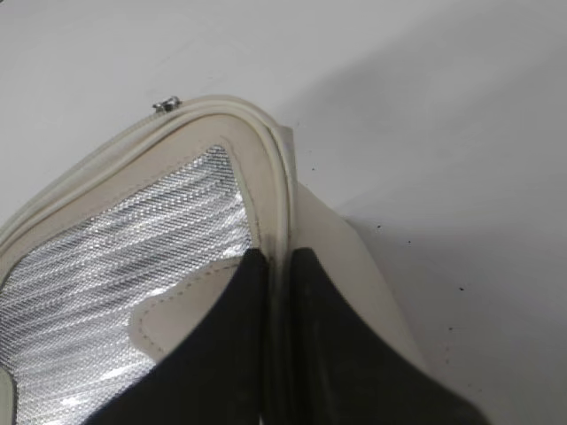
> What depth does the camera see the lid at 275,266 at in cm? Just the number.
11.2
> What depth does the camera see the surface at 523,397 at in cm? Just the number.
16.4
> What depth does the camera see the surface at 354,122 at in cm? Just the number.
23.6
> What depth does the camera see the surface at 411,154 at in cm? Just the number.
21.6
> What depth does the camera see the surface at 500,64 at in cm? Just the number.
21.2
